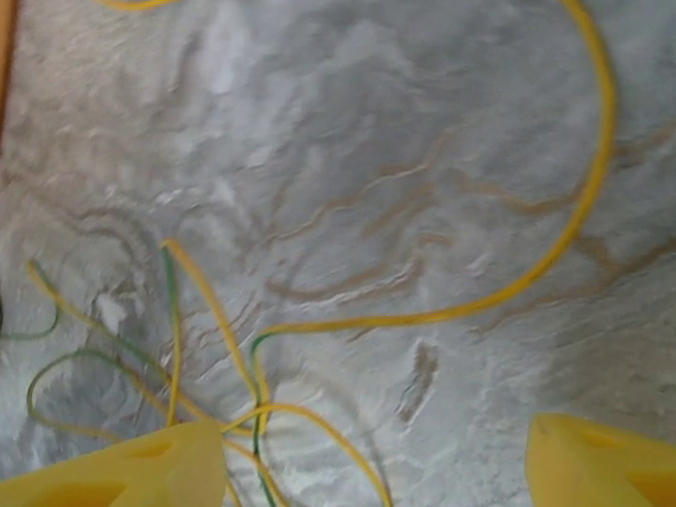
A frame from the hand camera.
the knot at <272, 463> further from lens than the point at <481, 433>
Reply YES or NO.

YES

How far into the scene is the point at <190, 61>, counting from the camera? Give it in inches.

5.6 inches

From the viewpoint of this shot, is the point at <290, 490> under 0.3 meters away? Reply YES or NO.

YES

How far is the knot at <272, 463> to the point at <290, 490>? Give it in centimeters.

1.0 centimeters

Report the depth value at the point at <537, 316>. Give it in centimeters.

9.8 centimeters

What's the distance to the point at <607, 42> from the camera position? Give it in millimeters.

77 millimeters

